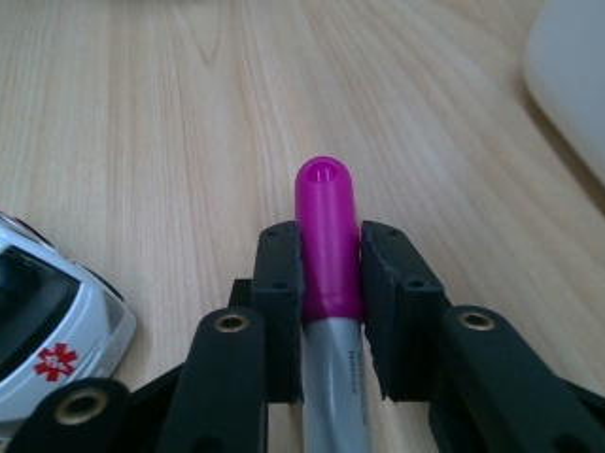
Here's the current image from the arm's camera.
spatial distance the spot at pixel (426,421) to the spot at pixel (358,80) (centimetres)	13.0
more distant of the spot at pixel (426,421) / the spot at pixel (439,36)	spot at pixel (439,36)
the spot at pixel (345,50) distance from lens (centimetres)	18.3
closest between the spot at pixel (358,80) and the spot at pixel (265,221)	spot at pixel (265,221)
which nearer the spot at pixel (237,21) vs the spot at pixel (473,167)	spot at pixel (473,167)
